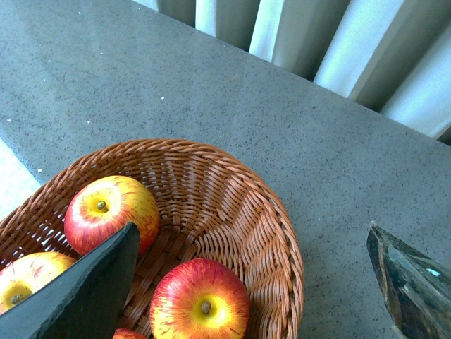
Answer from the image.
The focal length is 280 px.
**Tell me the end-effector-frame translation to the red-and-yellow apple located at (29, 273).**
14.8 centimetres left, 9.1 centimetres down and 5.8 centimetres forward to reach the red-and-yellow apple located at (29, 273).

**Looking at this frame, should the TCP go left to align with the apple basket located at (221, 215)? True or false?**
true

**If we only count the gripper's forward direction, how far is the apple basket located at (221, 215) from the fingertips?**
It's 14.6 centimetres.

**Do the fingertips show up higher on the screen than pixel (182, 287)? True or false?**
True.

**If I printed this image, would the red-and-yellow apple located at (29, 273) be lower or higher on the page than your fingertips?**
In the image, the red-and-yellow apple located at (29, 273) appears lower than the fingertips.

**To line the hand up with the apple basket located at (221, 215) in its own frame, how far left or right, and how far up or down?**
Aligning the claw with the apple basket located at (221, 215) in the tool frame takes 1.2 centimetres left and 10.8 centimetres down.

